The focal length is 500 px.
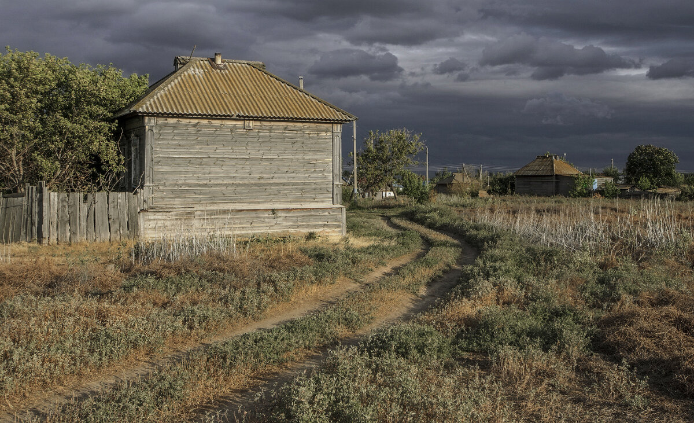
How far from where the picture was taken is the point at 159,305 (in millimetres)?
8633

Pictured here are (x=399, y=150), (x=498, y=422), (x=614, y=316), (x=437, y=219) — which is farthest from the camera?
(x=399, y=150)

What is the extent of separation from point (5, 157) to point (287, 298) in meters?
12.4

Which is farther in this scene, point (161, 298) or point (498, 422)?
point (161, 298)

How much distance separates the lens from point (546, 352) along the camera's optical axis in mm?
6648

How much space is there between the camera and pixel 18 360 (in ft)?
19.4

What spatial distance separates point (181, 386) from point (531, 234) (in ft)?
42.4

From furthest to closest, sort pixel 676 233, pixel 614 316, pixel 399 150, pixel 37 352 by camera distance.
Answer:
pixel 399 150 → pixel 676 233 → pixel 614 316 → pixel 37 352

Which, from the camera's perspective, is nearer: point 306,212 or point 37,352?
point 37,352

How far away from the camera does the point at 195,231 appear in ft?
49.9

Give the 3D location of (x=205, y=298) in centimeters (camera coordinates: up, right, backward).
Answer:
(-156, -254, -902)

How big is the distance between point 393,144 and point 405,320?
34.8m

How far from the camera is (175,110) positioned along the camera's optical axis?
15.5 metres

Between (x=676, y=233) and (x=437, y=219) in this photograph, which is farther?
(x=437, y=219)

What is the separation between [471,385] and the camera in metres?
5.44

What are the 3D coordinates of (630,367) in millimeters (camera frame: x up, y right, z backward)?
(-1941, 3540, -6270)

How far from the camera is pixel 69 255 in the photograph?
41.7 feet

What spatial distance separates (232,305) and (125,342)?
7.16ft

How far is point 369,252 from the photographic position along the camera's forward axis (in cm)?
1462

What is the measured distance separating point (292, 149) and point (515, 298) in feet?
33.4

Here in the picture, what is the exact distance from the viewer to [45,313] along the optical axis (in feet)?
24.5

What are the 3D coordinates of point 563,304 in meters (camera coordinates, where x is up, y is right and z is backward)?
(-1.60, 3.71, -8.62)

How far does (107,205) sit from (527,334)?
12509 millimetres
